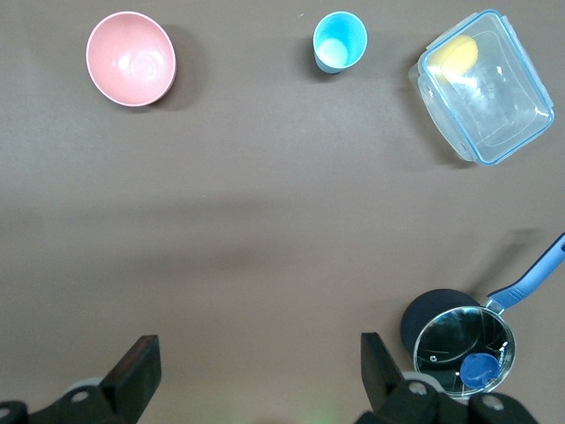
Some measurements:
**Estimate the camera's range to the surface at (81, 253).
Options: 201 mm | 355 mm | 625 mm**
625 mm

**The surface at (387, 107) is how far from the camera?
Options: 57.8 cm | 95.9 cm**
57.8 cm

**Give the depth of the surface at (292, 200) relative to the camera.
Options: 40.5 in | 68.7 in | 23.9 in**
23.9 in

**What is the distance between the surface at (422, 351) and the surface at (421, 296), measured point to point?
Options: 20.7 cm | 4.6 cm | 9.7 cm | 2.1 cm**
9.7 cm

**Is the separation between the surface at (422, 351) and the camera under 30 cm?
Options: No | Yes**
No

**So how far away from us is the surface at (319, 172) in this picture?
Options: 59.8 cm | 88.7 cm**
59.8 cm

